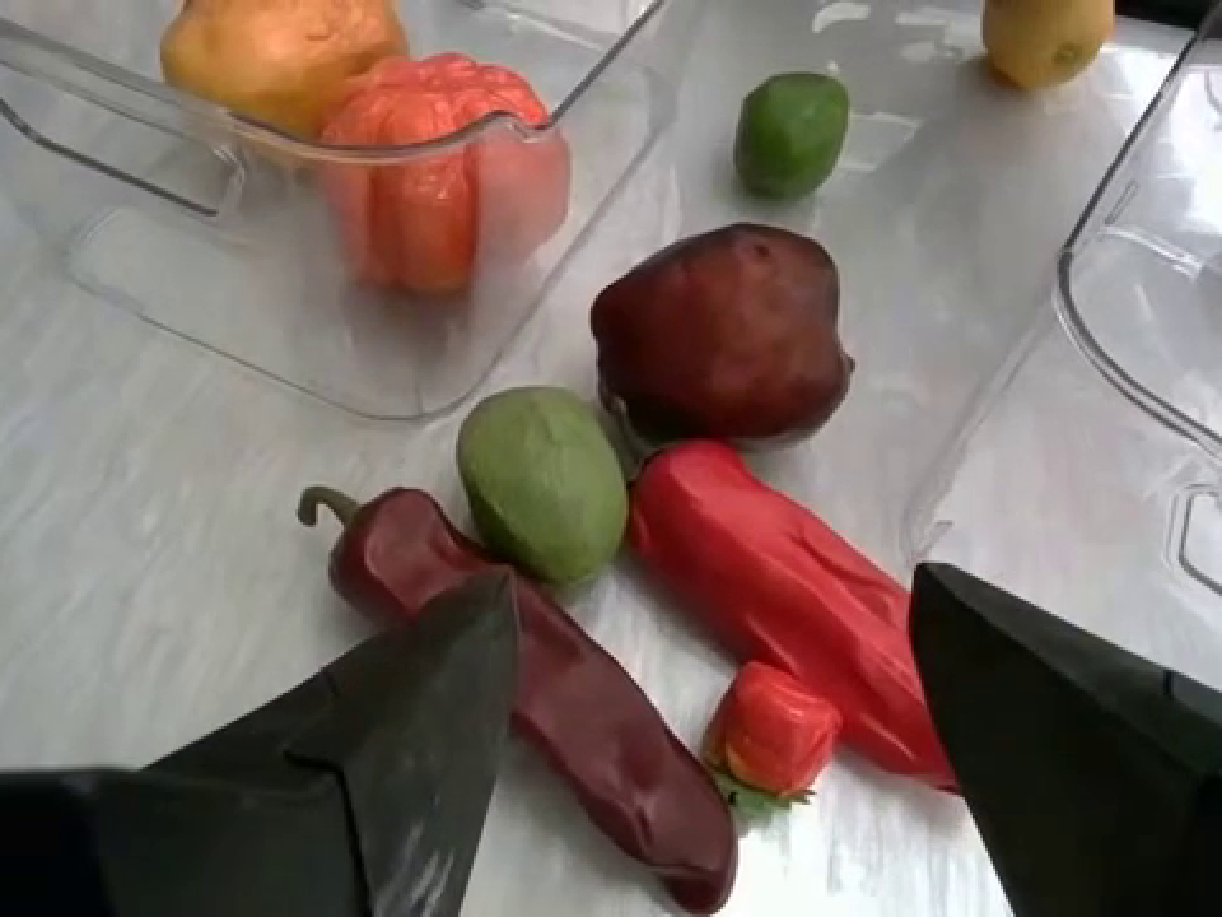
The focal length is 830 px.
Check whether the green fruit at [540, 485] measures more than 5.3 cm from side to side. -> No.
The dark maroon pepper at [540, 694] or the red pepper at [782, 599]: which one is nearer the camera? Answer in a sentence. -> Looking at the dark maroon pepper at [540, 694] and the red pepper at [782, 599], what sits nearer the lens is the dark maroon pepper.
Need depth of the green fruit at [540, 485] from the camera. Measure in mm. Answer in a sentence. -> The distance between the lens and the green fruit at [540, 485] is 206 mm.
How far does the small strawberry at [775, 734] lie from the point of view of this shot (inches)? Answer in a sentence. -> The small strawberry at [775, 734] is at a depth of 7.7 in.
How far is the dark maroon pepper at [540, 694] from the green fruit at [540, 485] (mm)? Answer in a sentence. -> distance from the dark maroon pepper at [540, 694] to the green fruit at [540, 485] is roughly 51 mm
